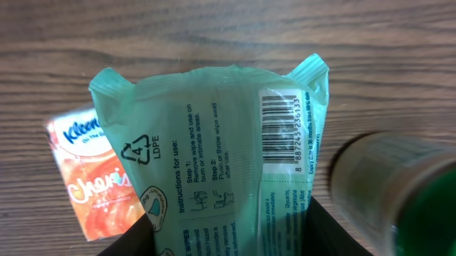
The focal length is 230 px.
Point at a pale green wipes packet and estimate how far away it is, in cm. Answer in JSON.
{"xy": [213, 142], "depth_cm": 7.4}
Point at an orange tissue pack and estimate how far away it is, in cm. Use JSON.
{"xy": [90, 177], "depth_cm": 12.1}
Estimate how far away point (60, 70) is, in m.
0.138
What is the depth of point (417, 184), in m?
0.096
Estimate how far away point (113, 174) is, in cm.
12.2
